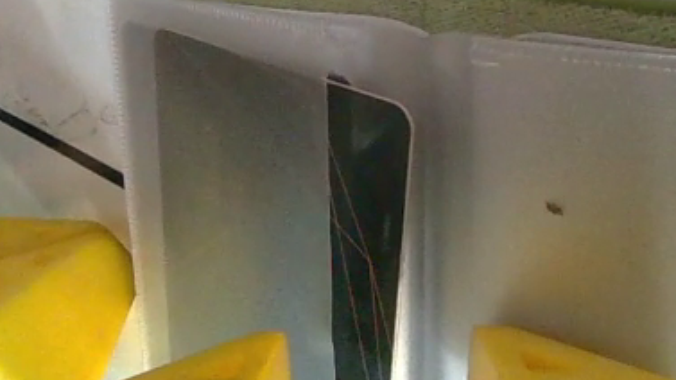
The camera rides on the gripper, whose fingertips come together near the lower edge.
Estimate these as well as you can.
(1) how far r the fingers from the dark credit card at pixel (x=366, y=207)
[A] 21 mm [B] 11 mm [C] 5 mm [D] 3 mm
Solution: [A]
